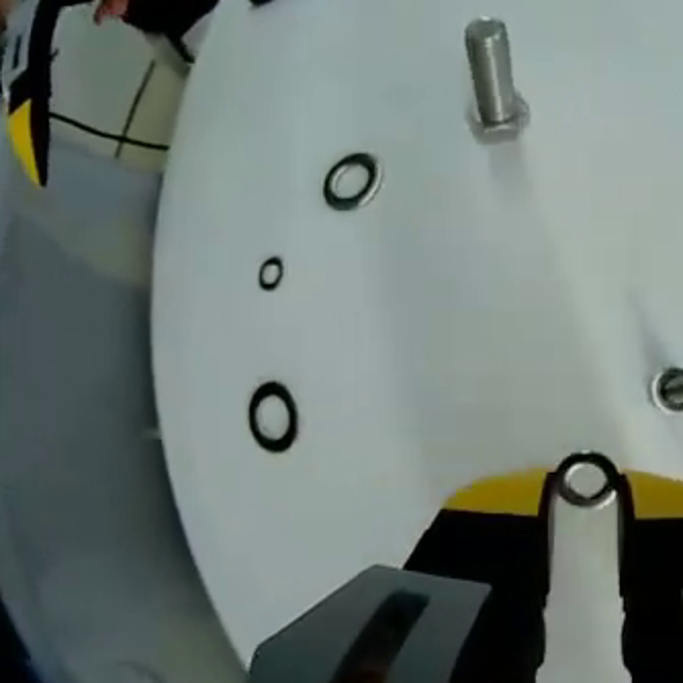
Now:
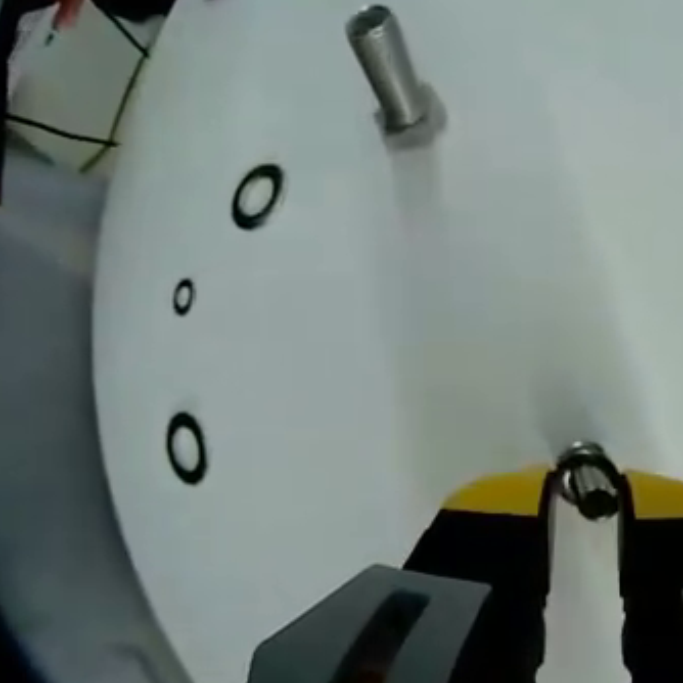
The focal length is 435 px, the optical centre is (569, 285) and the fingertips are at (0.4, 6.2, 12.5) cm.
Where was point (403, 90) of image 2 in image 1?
[501, 90]
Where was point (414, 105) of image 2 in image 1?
[508, 103]
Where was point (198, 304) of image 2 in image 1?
[288, 281]
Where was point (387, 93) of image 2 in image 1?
[486, 91]
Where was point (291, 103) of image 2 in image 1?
[374, 100]
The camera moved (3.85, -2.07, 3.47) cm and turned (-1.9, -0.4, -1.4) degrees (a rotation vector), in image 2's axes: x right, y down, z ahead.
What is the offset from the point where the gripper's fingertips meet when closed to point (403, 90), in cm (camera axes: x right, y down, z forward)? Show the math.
Same point in image 1: (501, 90)
Lens distortion: too large to triangulate
Depth by eye ~ 15.1 cm
Right of the camera ~ -6.6 cm
Down from the camera ~ -7.7 cm
Offset = (right, down, depth) - fingertips = (-6.6, -7.7, 15.1) - (0.4, 6.2, 12.5) = (-7.0, -13.9, 2.6) cm
If I closed now, would that point be between the fingertips? no
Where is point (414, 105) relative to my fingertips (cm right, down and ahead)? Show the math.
Same point in image 1: (508, 103)
Lens distortion: too large to triangulate
Depth by eye ~ 16.1 cm
Right of the camera ~ -6.5 cm
Down from the camera ~ -7.5 cm
Offset = (right, down, depth) - fingertips = (-6.5, -7.5, 16.1) - (0.4, 6.2, 12.5) = (-6.9, -13.7, 3.6) cm
If I closed now, would that point be between the fingertips? no
